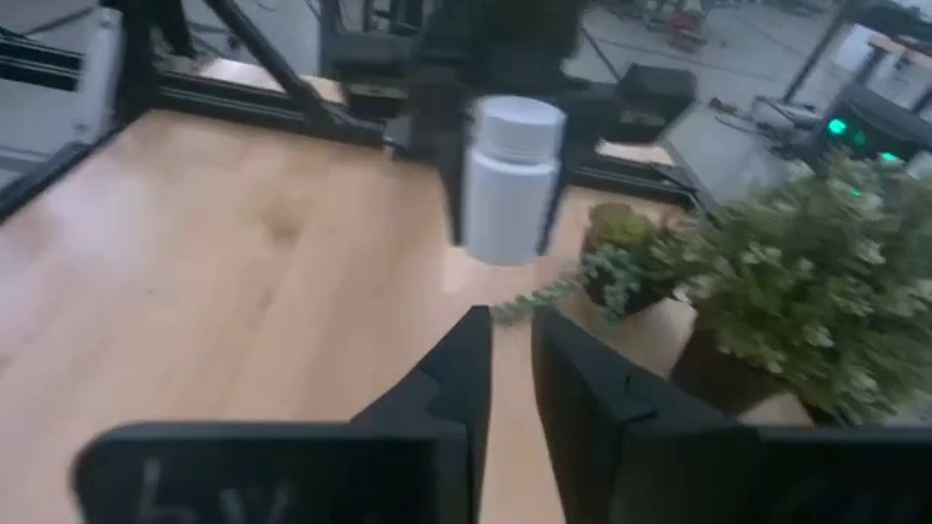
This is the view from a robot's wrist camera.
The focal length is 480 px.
Q1. Relative to the potted plant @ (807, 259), does the white cap @ (519, 122) belong to the background or the foreground of the shot?
a. the foreground
b. the background
A1. a

Q2. If the white cap @ (519, 122) slid steadily rightward across the picture while the potted plant stayed put, would their side-to-side gap shrink at first?
a. yes
b. no
A2. a

Q3. In a horizontally flipped copy of this photo, which side of the white cap @ (519, 122) would the potted plant be on: right or left?
a. left
b. right
A3. a

Q4. Treating the picture as a map oriented with north at the top, which is further south: the white cap @ (519, 122) or the potted plant?
a. the white cap
b. the potted plant
A4. b

Q5. To drag a selection box from the center of the potted plant to the center of the white cap @ (519, 122) in top-origin pixel coordinates, would the y displacement be negative or positive?
a. negative
b. positive
A5. a

Q6. In a nearest-first ordering of the white cap @ (519, 122) and the potted plant by distance from the camera, would placing the potted plant second be wrong or correct?
a. correct
b. wrong
A6. a

